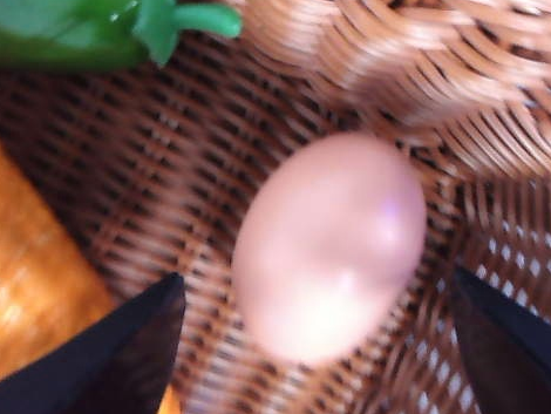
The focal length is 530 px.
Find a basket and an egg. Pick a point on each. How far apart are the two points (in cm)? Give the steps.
Basket: at (538, 127), depth: about 12.2 cm
Egg: at (330, 243), depth: about 12.1 cm
Offset across the image: about 5.4 cm
Depth offset = 12.2 - 12.1 = 0.1 cm
Distance = sqrt(offset across the image^2 + depth offset^2) = sqrt(5.4^2 + 0.1^2) = 5.4 cm
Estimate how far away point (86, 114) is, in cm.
15.2
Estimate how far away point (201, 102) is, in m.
0.15
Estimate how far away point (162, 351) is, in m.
0.11
